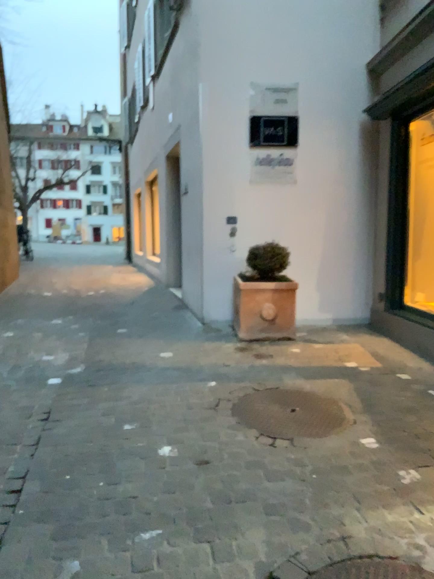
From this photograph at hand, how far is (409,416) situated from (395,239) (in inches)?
89.0

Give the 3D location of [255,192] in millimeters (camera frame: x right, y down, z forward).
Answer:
(408, -941, 4984)

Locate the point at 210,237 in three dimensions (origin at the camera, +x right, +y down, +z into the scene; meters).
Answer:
(-0.06, -0.47, 4.97)

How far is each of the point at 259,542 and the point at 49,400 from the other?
72.6 inches

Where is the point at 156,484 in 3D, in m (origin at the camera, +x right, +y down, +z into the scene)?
(-0.27, 0.90, 2.16)

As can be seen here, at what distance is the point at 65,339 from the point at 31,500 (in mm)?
2583

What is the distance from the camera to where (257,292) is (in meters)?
4.47

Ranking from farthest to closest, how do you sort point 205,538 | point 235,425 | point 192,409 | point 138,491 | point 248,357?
point 248,357, point 192,409, point 235,425, point 138,491, point 205,538

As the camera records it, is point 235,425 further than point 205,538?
Yes

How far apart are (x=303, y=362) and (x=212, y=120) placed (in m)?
2.66

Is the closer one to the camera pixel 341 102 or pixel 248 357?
pixel 248 357

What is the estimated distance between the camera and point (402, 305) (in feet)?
15.1

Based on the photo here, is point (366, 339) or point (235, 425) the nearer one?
point (235, 425)

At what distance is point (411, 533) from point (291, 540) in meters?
0.46

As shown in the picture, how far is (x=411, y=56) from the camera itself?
402cm

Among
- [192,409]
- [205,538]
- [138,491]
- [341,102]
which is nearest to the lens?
[205,538]

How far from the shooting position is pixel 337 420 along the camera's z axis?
2787mm

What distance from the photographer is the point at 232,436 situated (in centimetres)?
262

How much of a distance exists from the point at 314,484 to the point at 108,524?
0.90m

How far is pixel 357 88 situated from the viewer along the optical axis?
4.95 m

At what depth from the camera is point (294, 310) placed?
471 centimetres

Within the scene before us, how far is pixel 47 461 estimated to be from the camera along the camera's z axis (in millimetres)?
2373

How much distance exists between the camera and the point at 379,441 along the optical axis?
252 cm
